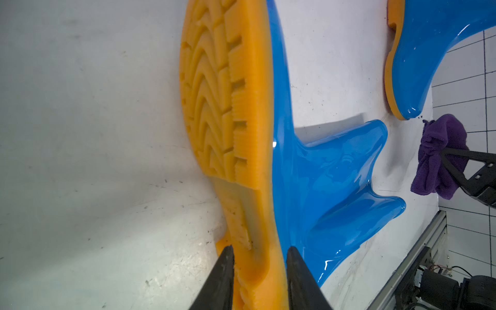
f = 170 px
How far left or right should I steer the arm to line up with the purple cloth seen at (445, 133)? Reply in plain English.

Lining my fingers up with the purple cloth seen at (445, 133) takes a sideways move of 315 mm right.

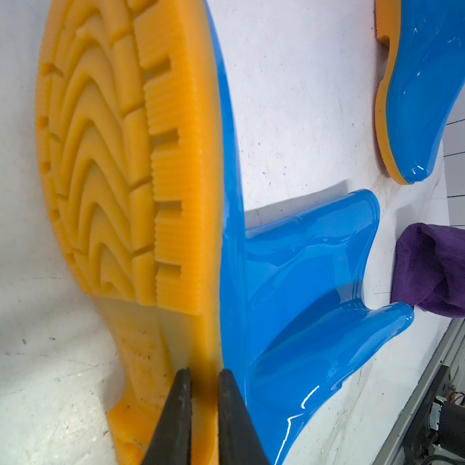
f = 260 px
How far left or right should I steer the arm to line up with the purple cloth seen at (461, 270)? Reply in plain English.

Lining my fingers up with the purple cloth seen at (461, 270) takes a sideways move of 317 mm right.

